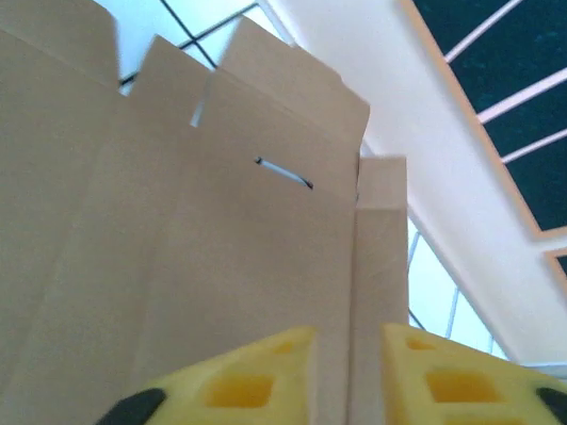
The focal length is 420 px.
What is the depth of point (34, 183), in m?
0.213
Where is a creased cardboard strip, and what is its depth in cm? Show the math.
Pixel: (378, 249)
Opposite edges: (351, 298), (408, 300)
Apparent size = sqrt((408 - 351)^2 + (300 - 298)^2) = 57 px
Real size ≈ 4.6 cm
Distance from the camera = focal length * real size / apparent size = 420 * 4.6 / 57 = 33.9 cm
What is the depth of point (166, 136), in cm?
27.9
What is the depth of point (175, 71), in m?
0.298
